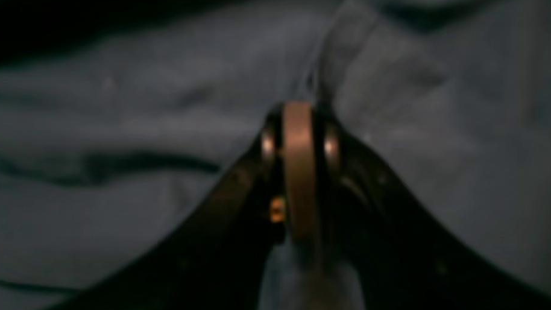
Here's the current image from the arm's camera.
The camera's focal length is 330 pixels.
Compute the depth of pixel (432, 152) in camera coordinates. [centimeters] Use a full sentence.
The estimated depth of pixel (432, 152) from the camera is 12.0 centimetres.
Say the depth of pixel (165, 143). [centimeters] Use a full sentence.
Measured from the camera, pixel (165, 143) is 12.9 centimetres away.
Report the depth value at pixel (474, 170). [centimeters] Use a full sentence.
In this image, the depth of pixel (474, 170) is roughly 12.0 centimetres.
